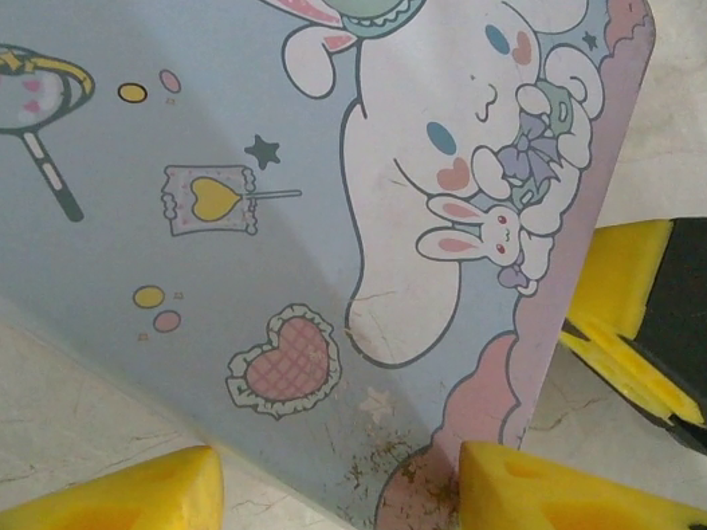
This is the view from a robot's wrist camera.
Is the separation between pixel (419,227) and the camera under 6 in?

Yes

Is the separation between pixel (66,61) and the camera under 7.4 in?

Yes

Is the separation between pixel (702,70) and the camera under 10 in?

No

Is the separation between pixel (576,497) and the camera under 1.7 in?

No

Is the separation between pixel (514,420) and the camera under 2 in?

No

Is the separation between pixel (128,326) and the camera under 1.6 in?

No

